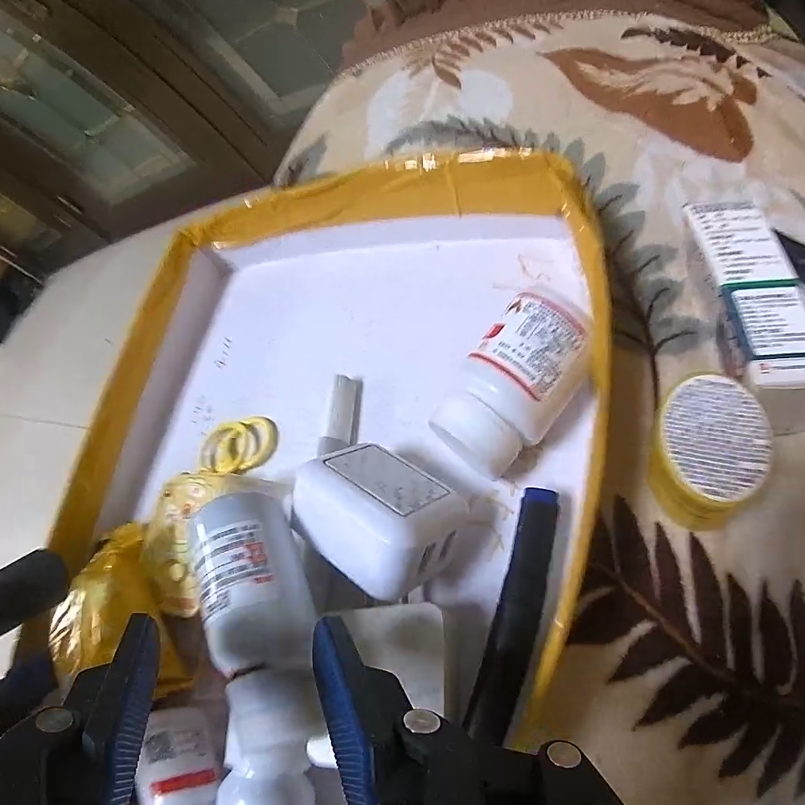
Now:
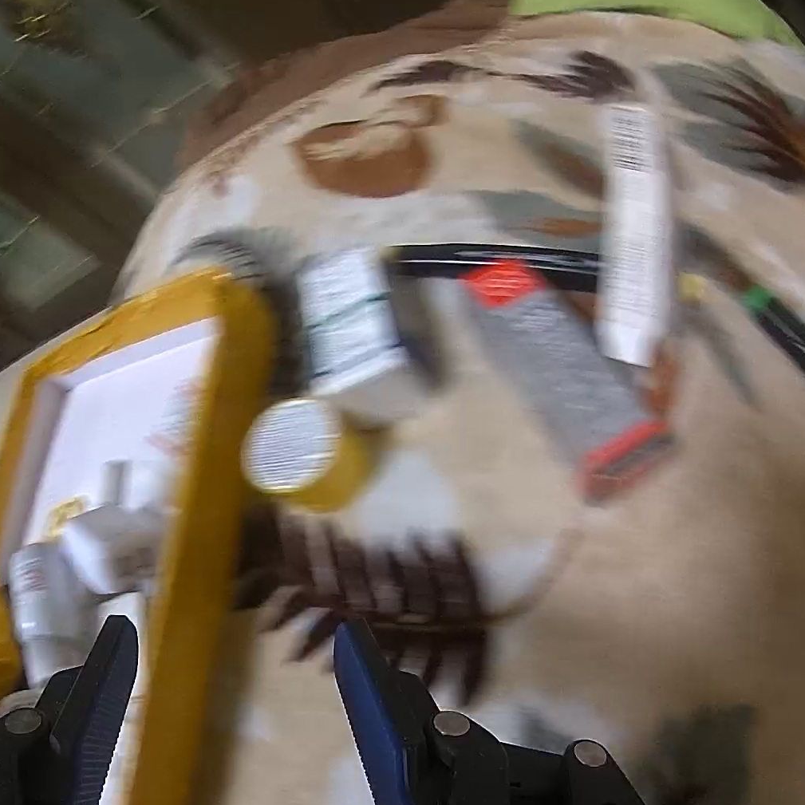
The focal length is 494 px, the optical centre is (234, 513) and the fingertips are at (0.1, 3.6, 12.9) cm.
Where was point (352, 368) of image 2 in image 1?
[790, 363]
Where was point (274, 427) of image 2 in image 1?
[697, 408]
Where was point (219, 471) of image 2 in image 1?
[603, 444]
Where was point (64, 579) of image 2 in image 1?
[295, 561]
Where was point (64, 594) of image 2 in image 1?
[296, 585]
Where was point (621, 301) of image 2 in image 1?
out of view
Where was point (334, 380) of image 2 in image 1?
[774, 373]
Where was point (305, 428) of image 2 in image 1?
[741, 422]
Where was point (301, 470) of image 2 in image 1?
[740, 482]
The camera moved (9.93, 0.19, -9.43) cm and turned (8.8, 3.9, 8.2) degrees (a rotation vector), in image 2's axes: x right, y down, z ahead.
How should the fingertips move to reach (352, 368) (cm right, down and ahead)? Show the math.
Match in image 1: (790, 363)
Lens distortion: too large to triangulate
Estimated depth ≈ 17.4 cm
Right of the camera ≈ 4.4 cm
Down from the camera ≈ -5.4 cm
From the fingertips = (right, down, depth) - fingertips = (4.4, -5.4, 17.4) - (0.1, 3.6, 12.9) = (4.3, -9.0, 4.5) cm
Is that point where the fingertips would close? no
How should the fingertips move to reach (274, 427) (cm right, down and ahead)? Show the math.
Match in image 1: (697, 408)
Lens distortion: too large to triangulate
Estimated depth ≈ 19.4 cm
Right of the camera = (x - centre x) · depth / focal length = (274 - 234) · 19.4 / 494 = 1.6 cm
Down from the camera = (y - centre y) · depth / focal length = (427 - 513) · 19.4 / 494 = -3.4 cm
From the fingertips = (right, down, depth) - fingertips = (1.6, -3.4, 19.4) - (0.1, 3.6, 12.9) = (1.5, -7.0, 6.5) cm
Is that point where the fingertips would close? no
